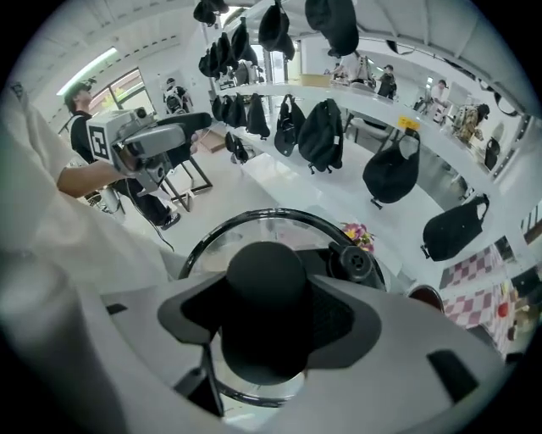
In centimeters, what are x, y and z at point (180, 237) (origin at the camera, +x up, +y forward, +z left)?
(-25.9, 117.2, 92.5)

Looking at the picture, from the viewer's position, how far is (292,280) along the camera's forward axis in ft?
0.295

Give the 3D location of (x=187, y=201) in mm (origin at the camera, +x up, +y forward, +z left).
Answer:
(143, 1400, 993)

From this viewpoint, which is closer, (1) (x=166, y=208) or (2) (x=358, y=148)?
(2) (x=358, y=148)

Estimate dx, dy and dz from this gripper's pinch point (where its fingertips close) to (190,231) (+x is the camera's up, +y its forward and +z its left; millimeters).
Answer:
(-144, 1101, 820)

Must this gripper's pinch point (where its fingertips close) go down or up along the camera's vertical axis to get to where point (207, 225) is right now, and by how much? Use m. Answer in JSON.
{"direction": "down", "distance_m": 0.079}

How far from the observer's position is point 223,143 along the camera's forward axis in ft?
7.180

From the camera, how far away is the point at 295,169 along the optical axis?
61.6 cm

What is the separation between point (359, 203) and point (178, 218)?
1651 millimetres

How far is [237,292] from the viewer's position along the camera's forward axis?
0.087 metres

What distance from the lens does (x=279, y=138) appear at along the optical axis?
2.003 ft

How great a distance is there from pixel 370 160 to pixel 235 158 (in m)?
1.831

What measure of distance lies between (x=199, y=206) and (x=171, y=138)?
4.835ft

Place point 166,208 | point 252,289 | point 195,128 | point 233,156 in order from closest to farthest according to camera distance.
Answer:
point 252,289 < point 195,128 < point 166,208 < point 233,156

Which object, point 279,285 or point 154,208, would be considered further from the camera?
point 154,208

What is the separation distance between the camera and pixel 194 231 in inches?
47.52

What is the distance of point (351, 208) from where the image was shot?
469 mm

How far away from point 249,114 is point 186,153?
608mm

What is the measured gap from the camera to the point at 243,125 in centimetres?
79.4

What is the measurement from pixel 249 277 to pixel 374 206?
1.994 feet

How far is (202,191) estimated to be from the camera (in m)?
1.552

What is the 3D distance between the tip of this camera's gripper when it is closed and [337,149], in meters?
0.460

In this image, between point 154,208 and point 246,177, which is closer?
point 154,208

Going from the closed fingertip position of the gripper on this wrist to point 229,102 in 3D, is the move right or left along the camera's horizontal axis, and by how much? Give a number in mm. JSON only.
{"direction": "left", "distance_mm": 290}

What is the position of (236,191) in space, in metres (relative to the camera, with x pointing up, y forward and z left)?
(0.263, 1.493, 0.389)

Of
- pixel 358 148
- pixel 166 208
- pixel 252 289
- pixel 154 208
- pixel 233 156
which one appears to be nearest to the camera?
pixel 252 289

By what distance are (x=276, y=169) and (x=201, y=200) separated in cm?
96.7
